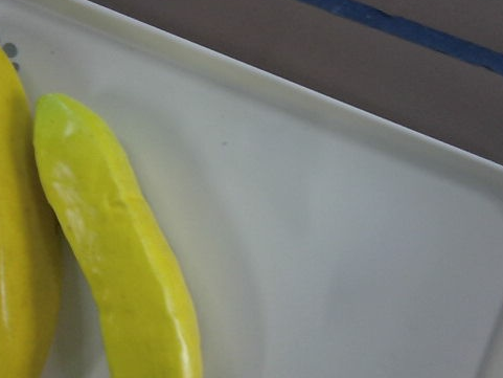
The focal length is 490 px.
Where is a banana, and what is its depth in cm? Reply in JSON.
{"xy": [128, 262], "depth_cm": 17.6}
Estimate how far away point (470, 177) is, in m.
0.212
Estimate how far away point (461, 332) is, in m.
0.205
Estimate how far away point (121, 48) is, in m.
0.219
